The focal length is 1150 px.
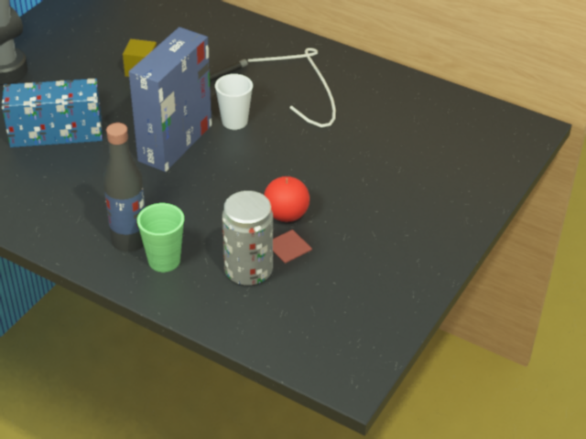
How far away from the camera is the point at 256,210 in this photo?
1.727 m

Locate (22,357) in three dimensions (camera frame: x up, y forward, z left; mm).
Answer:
(-322, 2677, 632)

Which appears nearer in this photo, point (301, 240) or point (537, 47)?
point (301, 240)

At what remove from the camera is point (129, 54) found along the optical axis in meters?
2.165

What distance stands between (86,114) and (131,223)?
0.296m

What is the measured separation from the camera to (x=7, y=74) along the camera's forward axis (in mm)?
2158

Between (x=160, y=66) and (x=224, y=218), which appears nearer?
(x=224, y=218)

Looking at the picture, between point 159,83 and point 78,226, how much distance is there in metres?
0.272

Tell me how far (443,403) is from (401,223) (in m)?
0.812

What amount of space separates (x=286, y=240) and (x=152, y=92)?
328 mm

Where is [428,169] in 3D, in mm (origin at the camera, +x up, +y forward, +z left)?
(88, 2015, -237)

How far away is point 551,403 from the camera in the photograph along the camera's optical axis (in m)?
2.601

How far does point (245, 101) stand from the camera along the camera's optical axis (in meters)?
2.046

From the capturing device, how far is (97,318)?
2767 mm

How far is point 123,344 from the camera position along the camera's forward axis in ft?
8.890

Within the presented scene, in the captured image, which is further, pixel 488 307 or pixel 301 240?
pixel 488 307

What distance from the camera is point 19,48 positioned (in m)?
2.263

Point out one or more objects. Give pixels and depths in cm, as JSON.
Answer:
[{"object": "box", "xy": [52, 112], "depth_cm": 200.2}, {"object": "jar", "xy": [247, 238], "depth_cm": 172.8}]
